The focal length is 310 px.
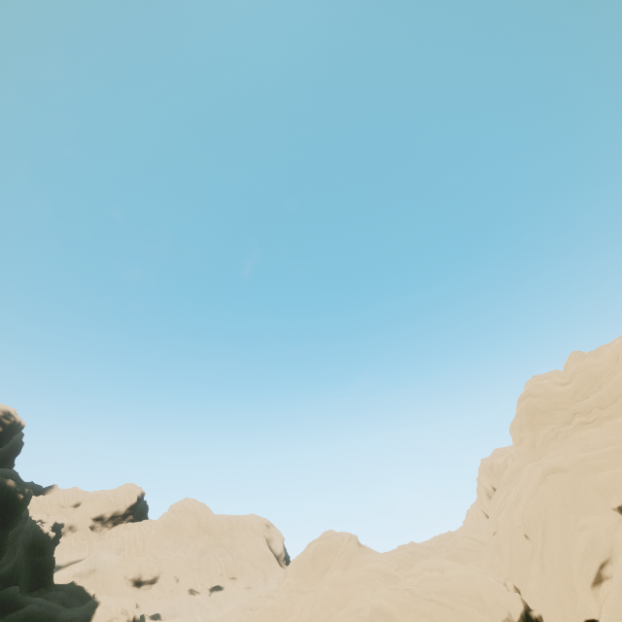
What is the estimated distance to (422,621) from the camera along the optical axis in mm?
11977

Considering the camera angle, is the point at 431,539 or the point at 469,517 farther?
the point at 469,517

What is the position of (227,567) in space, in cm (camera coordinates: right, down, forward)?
(-1827, 5630, 6838)

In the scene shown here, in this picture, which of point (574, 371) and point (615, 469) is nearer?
point (615, 469)

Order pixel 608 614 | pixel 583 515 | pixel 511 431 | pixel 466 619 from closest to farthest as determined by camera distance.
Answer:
pixel 608 614 → pixel 466 619 → pixel 583 515 → pixel 511 431

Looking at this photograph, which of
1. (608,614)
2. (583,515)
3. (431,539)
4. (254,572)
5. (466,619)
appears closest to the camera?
(608,614)

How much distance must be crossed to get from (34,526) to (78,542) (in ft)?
119

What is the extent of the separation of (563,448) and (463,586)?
30.5ft

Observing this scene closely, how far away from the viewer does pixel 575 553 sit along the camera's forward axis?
12945 millimetres

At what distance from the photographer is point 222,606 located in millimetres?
61281

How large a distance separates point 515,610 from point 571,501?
17.5 feet

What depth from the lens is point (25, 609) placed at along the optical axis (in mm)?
35250

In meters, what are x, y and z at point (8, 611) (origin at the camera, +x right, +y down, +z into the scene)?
(-34.95, 34.73, 35.91)

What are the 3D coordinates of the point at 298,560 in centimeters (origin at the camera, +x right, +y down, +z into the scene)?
(-108, 2218, 2767)

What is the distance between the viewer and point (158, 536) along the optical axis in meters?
78.6

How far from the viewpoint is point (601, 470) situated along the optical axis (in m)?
14.4

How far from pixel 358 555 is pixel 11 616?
41.6m

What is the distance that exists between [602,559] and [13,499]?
53.9m

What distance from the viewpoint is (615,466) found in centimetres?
1423

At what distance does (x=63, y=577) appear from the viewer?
216ft

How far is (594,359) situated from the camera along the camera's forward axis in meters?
24.5

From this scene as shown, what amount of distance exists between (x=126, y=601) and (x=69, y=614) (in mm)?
6085
